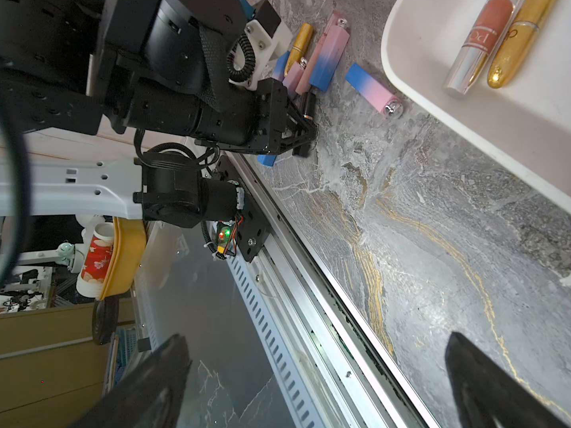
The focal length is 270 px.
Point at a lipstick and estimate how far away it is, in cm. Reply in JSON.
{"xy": [498, 9], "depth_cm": 20.4}
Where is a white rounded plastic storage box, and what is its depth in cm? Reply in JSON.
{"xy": [530, 123], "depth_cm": 19.7}
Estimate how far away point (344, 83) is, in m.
0.329
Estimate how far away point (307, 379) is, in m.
0.311
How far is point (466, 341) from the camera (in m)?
0.085
